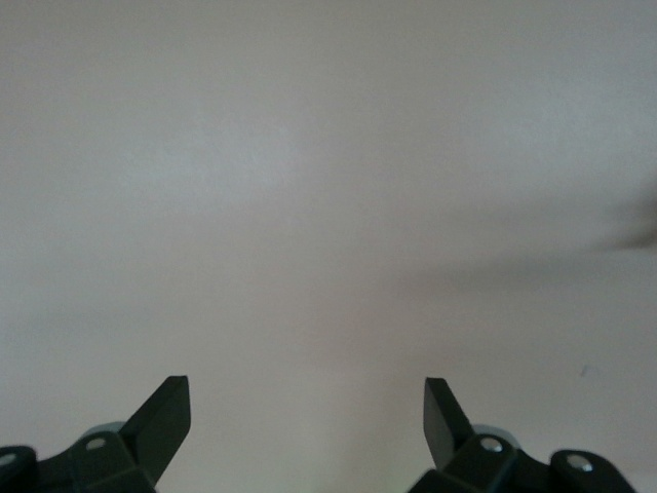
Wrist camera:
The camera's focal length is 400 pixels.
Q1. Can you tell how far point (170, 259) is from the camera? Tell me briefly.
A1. Point (170, 259) is at a depth of 59.9 centimetres.

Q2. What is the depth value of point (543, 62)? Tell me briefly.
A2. From the lens, point (543, 62) is about 52.1 centimetres away.

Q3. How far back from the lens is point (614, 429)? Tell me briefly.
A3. Point (614, 429) is at a depth of 59.4 centimetres.

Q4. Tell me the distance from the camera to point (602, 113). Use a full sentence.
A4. From where the picture was taken, point (602, 113) is about 52.7 centimetres away.

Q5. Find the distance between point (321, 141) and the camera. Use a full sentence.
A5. From where the picture was taken, point (321, 141) is about 55.7 centimetres away.

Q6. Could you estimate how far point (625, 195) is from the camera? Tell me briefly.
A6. The depth at point (625, 195) is 54.1 centimetres.

